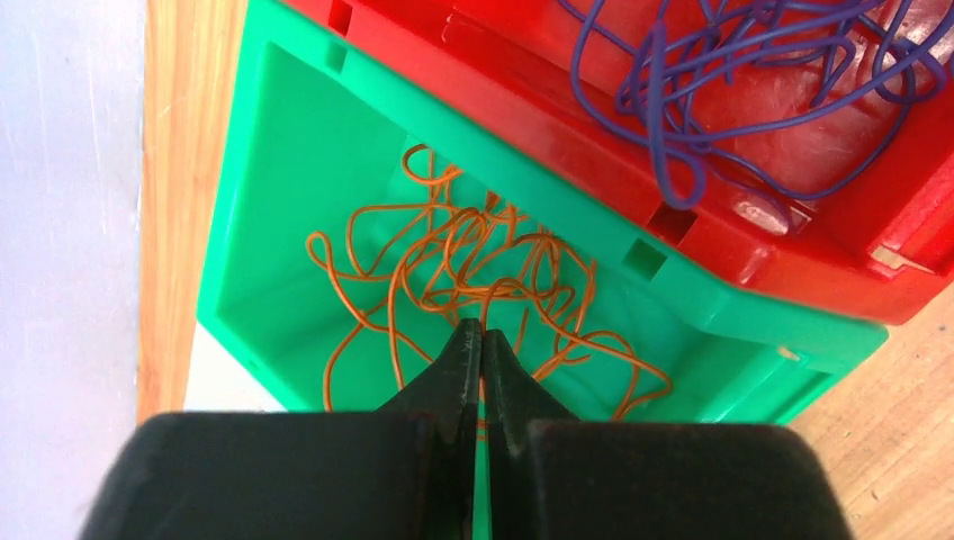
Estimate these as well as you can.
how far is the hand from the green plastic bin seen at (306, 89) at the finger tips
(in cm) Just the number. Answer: 9.1
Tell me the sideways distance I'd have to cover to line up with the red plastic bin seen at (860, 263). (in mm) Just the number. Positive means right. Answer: +80
